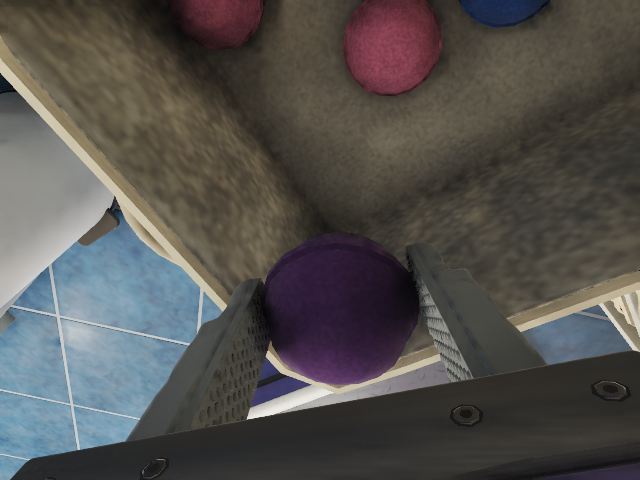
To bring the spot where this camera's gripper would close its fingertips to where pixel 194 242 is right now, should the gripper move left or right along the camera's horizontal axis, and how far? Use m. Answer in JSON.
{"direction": "left", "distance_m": 0.070}

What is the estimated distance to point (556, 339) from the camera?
2.640 ft

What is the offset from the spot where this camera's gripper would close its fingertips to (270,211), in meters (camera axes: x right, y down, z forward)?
(-0.043, -0.041, 0.115)

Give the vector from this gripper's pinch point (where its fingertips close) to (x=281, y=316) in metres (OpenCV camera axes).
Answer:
(-0.022, 0.007, -0.035)

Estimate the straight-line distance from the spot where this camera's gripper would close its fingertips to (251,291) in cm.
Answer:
3.9

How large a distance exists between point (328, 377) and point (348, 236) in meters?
0.054

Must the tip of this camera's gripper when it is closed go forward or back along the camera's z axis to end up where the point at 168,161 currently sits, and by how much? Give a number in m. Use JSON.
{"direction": "forward", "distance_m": 0.034}

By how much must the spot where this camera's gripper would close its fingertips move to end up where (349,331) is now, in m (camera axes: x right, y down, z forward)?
(0.002, 0.010, -0.044)

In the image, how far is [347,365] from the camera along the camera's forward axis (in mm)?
147

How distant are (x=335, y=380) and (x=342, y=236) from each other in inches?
2.12

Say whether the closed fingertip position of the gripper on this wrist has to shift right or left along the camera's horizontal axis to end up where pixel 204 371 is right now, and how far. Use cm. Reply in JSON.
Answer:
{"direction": "left", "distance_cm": 4.0}

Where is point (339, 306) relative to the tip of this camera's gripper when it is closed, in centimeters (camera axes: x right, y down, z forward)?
(-0.1, 0.2, -4.3)

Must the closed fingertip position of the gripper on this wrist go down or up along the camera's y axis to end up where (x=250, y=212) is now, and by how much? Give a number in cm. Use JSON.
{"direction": "up", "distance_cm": 3.8}

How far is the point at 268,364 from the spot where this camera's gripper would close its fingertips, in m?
0.652

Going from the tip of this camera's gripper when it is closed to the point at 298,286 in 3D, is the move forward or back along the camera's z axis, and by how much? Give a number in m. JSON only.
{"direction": "back", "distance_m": 0.037}

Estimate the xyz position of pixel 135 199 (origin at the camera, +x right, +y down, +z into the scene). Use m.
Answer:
(-0.083, -0.018, 0.188)

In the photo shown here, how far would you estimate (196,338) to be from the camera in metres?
0.139

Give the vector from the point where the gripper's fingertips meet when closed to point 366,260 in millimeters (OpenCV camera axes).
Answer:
(9, -13, -34)

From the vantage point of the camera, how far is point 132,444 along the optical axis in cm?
7.6

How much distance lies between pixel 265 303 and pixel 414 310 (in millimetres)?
59
